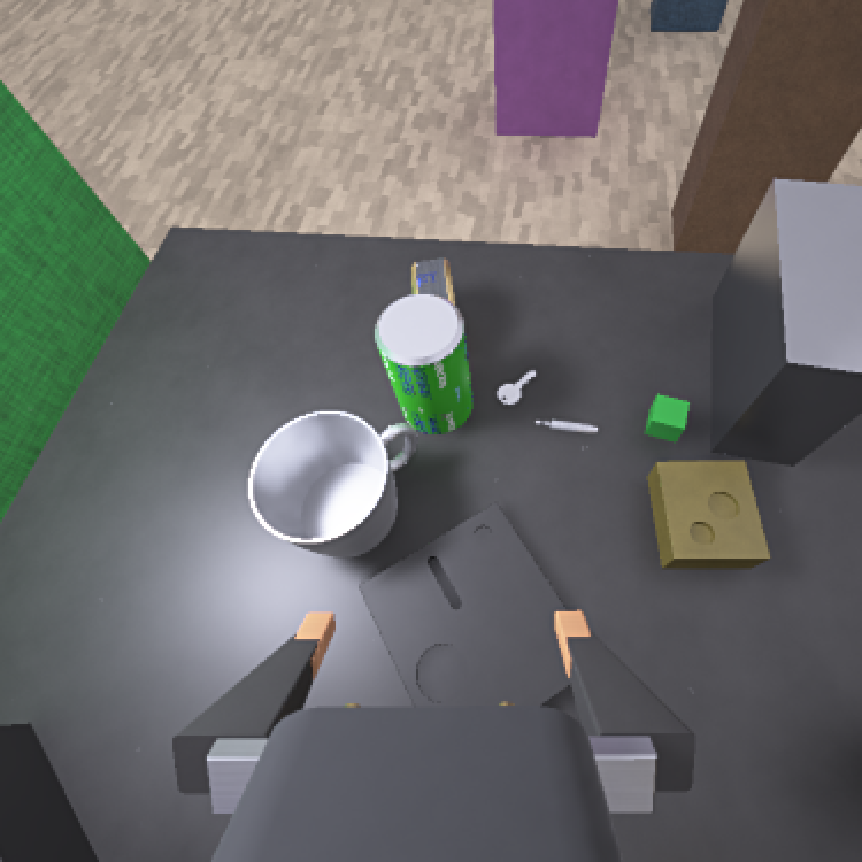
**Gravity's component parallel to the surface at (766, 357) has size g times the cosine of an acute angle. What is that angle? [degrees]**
0 deg

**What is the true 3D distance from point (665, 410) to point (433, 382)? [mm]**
200 mm

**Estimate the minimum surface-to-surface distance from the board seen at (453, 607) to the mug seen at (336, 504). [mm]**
22 mm

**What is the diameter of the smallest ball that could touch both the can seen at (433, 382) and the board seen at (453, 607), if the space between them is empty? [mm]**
79 mm

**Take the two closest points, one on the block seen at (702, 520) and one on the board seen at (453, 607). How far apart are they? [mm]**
82 mm

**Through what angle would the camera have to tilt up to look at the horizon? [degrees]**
63 deg

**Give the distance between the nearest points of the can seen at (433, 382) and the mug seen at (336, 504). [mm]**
17 mm

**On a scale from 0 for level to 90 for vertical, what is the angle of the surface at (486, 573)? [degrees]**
0 deg

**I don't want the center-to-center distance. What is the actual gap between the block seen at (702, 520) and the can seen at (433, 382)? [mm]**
162 mm

